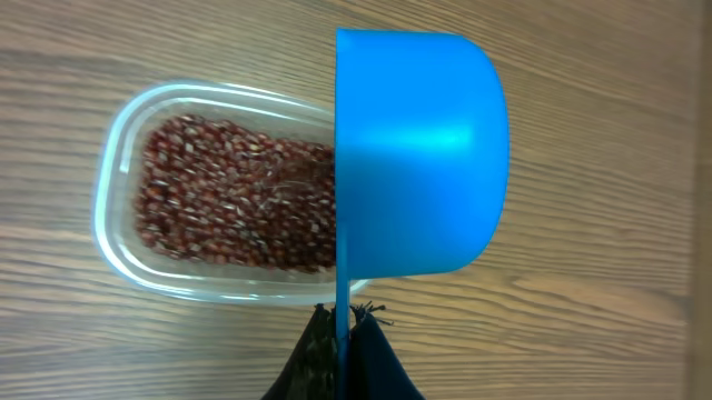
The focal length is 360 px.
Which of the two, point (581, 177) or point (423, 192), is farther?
point (581, 177)

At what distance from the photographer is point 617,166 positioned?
38.9 cm

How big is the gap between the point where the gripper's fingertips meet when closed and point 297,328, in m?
0.197

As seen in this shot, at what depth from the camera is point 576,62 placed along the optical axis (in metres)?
0.377

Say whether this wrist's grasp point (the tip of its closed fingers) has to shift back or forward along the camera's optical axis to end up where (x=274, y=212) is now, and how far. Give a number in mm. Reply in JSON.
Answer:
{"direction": "forward", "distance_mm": 141}

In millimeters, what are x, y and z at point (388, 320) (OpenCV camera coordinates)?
(30, 102, 299)

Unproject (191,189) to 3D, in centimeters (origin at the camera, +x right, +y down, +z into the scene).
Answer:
(-9.7, -0.5, 21.7)

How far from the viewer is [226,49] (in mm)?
268

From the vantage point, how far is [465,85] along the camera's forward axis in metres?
0.091

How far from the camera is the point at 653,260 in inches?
15.78

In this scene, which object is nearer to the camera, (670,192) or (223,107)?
(223,107)

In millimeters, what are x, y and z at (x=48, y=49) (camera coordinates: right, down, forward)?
(-199, -97, 233)

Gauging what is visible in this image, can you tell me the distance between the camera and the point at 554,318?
13.93 inches

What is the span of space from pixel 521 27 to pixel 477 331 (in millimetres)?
298

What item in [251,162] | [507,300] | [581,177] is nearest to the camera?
[251,162]

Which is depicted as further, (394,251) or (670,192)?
(670,192)

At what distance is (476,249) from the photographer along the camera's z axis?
0.310 feet

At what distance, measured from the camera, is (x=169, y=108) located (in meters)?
0.198

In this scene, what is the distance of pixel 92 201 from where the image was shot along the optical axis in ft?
0.782

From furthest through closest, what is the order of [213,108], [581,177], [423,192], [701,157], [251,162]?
[701,157], [581,177], [251,162], [213,108], [423,192]

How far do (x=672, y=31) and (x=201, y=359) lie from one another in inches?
23.81

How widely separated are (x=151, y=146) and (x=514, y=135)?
308 mm

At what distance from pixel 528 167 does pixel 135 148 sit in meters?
0.330

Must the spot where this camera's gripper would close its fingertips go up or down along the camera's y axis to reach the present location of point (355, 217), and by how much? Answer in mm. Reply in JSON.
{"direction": "up", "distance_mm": 30}

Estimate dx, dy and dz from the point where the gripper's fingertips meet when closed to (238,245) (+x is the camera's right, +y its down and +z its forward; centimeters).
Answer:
(-7.2, -0.5, 13.4)

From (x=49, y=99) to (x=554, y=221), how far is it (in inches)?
16.82
